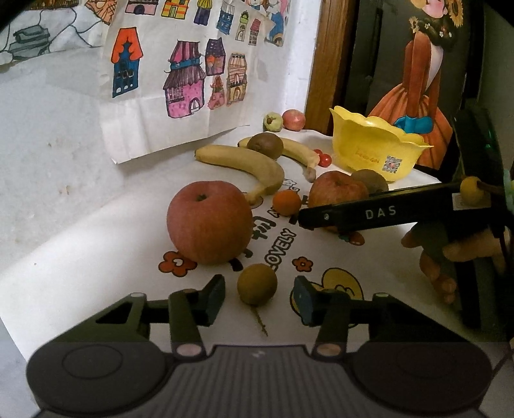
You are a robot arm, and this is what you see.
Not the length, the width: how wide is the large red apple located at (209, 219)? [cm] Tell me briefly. 6.6 centimeters wide.
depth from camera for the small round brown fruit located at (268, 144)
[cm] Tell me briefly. 36.7 centimeters, roughly.
